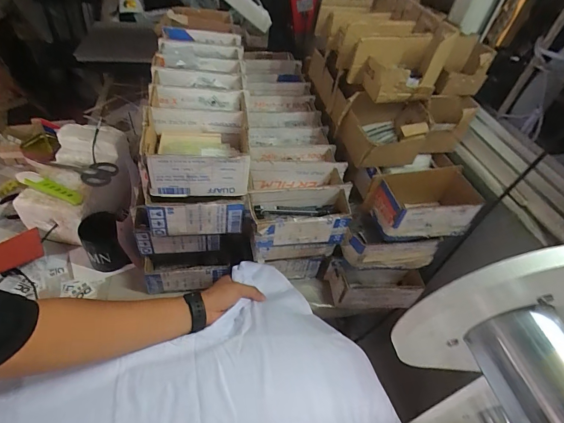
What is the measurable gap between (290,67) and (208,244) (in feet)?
1.749

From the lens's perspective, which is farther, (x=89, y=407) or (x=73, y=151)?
(x=73, y=151)

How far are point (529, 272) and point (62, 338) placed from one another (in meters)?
0.415

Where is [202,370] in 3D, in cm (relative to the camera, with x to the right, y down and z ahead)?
(-10.6, 21.0, 43.7)

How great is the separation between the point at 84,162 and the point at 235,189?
0.456 meters

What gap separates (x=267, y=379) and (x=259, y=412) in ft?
0.129

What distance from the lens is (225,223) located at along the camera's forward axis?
0.552m

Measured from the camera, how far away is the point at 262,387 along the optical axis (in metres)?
0.430

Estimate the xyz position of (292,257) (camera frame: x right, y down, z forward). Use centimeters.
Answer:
(1.9, 9.0, 65.5)

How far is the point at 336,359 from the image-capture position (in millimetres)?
480

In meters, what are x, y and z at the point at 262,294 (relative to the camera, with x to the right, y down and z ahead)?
(-0.035, 0.139, 0.562)

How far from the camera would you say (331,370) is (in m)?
0.465

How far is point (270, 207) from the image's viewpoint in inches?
22.63

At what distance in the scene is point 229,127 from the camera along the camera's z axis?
580 mm

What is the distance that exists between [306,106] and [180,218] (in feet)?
1.412

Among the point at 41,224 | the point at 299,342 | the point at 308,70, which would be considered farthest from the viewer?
the point at 308,70

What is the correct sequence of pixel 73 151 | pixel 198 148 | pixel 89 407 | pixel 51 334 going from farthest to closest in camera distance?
pixel 73 151 → pixel 198 148 → pixel 89 407 → pixel 51 334

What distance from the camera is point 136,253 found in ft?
2.172

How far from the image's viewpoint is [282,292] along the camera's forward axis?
58.3cm

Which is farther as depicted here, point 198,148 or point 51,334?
point 198,148

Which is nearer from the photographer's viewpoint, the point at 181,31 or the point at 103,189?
the point at 103,189

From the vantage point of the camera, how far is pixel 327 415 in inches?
16.67

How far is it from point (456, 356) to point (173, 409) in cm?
32.6
